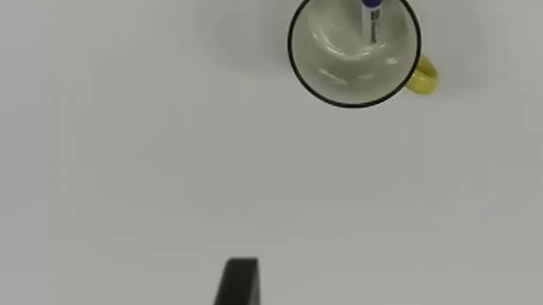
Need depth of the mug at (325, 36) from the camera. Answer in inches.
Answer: ~21.8 in
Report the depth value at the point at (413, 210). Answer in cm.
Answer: ~65.7 cm
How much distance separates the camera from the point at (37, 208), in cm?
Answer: ~69.7 cm
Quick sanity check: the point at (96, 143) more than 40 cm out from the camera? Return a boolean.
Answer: true
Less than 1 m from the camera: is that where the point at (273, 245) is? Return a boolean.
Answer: true
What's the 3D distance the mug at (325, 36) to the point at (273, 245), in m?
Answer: ~0.235 m
